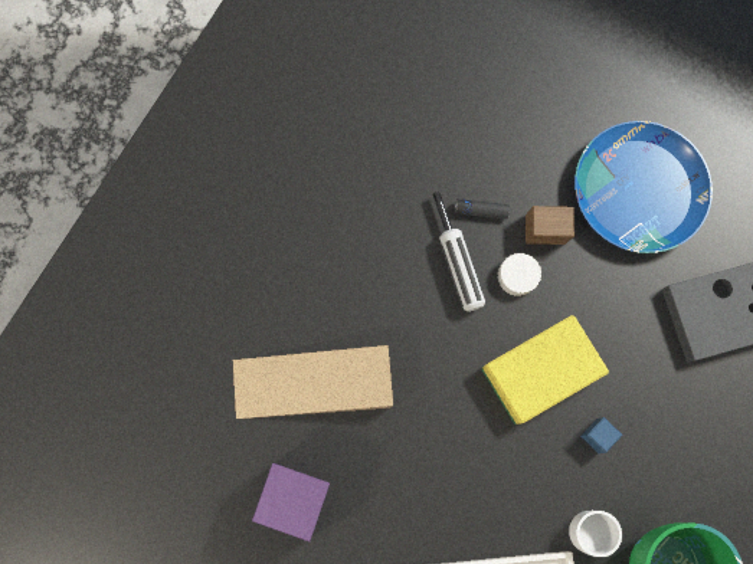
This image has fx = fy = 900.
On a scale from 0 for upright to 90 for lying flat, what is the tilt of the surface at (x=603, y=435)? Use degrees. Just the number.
89
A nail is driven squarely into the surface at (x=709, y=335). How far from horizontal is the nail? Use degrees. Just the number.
90
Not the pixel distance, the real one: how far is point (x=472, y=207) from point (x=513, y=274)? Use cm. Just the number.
7
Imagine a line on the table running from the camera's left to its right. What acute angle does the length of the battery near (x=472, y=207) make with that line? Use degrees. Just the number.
6
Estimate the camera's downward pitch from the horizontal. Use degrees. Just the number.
77
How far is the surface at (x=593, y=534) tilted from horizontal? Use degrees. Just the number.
0
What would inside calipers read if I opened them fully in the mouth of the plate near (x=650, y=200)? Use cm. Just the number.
13
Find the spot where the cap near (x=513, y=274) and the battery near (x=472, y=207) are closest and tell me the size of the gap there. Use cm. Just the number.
4
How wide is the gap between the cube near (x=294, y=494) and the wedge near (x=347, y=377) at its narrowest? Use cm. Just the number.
4
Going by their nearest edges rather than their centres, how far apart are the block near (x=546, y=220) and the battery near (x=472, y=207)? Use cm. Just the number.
2
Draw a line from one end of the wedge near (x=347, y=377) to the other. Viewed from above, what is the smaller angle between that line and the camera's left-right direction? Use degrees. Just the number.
5
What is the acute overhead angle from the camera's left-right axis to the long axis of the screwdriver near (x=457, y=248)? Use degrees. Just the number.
72
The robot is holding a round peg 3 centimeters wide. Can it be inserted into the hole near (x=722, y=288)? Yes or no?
No
